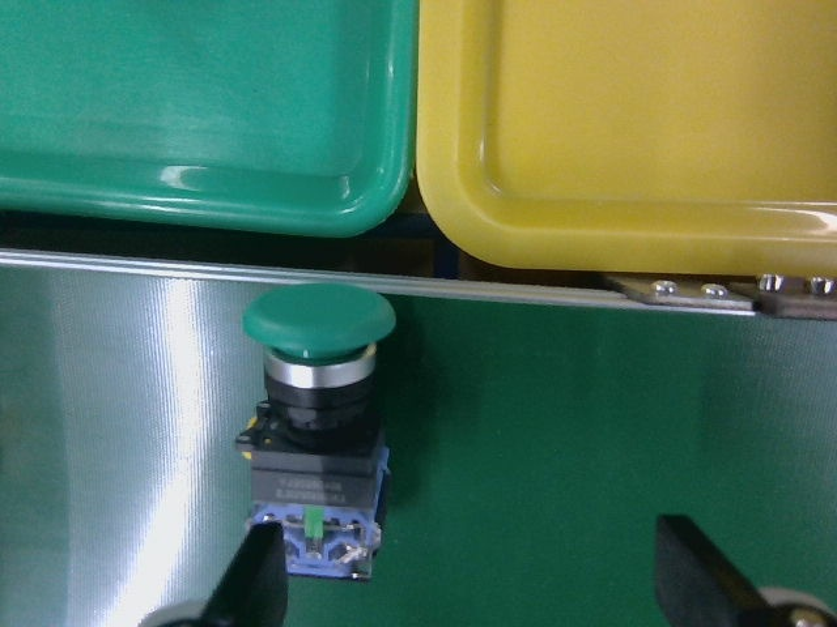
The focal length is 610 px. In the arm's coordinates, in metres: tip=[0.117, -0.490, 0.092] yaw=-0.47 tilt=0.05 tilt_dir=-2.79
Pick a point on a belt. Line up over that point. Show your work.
Belt: pixel (563, 430)
Spot straight below the gripper: (463, 486)
Offset right in the picture ≈ 0.030 m
Offset up in the picture ≈ 0.018 m
Picture right, in the arm's axes = (cos(yaw), sin(yaw)) = (cos(-0.47), sin(-0.47)) = (0.892, -0.453)
Picture up, in the arm's axes = (-sin(yaw), cos(yaw)) = (0.453, 0.892)
Move = offset right × picture right + offset up × picture up = 0.030 × (0.892, -0.453) + 0.018 × (0.453, 0.892) = (0.035, 0.002) m
Target = tip + move = (0.117, -0.490) + (0.035, 0.002) = (0.152, -0.488) m
Distance to move = √(0.035² + 0.002²) = 0.035 m
Lined up already (within 0.02 m)? 0.035 ≥ 0.02, so no
